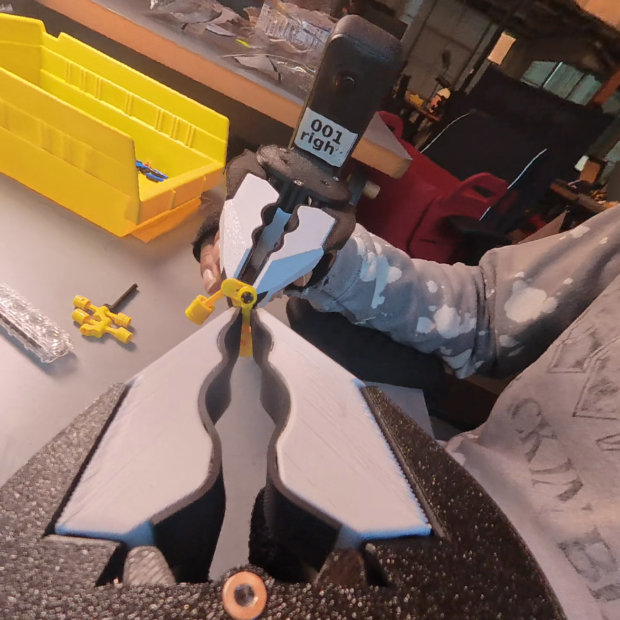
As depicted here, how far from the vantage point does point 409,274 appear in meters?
0.390

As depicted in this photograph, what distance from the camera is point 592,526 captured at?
226 millimetres

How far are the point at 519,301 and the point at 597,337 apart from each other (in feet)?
0.354

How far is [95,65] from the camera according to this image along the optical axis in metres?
0.495

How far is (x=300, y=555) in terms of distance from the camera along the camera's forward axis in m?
0.070

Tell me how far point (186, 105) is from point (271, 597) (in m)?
0.558

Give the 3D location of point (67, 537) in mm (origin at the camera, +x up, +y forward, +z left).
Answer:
(-38, 53, 40)

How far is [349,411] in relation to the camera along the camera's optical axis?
0.090 m

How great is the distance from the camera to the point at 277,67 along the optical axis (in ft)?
2.125

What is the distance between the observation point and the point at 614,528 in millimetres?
217

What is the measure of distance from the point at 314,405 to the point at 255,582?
4.5 centimetres

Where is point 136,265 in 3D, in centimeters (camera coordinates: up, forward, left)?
(4.1, 35.9, 17.3)

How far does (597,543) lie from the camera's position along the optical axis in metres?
0.218

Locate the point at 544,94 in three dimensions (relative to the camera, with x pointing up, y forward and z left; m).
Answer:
(0.607, 1.329, -0.657)

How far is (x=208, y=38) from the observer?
80.0 cm

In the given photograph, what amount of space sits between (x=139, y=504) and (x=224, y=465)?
0.192 meters
